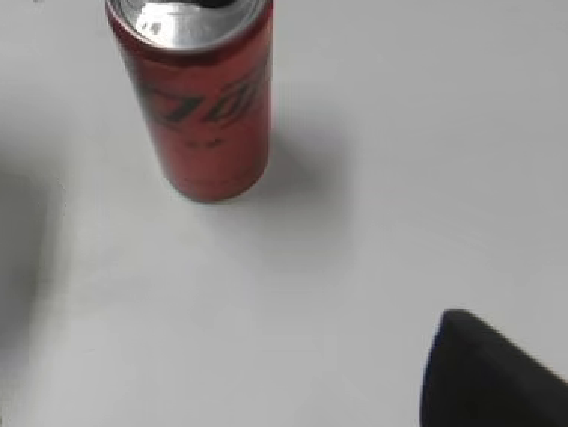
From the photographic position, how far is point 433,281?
35.3 cm

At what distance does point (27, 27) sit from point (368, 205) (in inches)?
8.22

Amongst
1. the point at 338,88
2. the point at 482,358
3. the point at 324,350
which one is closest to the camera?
the point at 482,358

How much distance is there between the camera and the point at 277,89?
15.21 inches

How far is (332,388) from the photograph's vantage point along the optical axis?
0.335 meters

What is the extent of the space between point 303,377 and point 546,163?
0.157 m

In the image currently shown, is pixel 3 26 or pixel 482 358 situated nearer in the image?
pixel 482 358

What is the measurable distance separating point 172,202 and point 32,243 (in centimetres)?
7.2

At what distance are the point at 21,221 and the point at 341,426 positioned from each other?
183 mm

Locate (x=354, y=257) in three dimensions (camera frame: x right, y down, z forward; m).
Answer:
(0.033, 0.021, 0.356)

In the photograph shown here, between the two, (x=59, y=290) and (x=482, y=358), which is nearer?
(x=482, y=358)

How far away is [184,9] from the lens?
0.783 feet

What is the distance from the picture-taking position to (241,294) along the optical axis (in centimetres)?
34.9

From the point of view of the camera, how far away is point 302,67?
0.391 meters

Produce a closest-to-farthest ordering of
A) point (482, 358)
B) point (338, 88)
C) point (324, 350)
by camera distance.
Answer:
point (482, 358) → point (324, 350) → point (338, 88)

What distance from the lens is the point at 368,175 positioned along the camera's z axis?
370 millimetres

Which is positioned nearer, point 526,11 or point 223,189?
point 223,189

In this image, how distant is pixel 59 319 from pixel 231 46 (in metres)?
0.172

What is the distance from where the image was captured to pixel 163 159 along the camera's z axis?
33.2 centimetres

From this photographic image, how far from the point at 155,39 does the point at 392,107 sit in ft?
0.576

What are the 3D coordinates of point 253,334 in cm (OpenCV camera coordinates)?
(-1.4, 5.6, 34.3)

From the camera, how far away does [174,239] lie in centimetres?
35.8

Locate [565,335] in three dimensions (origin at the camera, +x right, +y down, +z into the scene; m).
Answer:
(0.125, 0.055, 0.345)
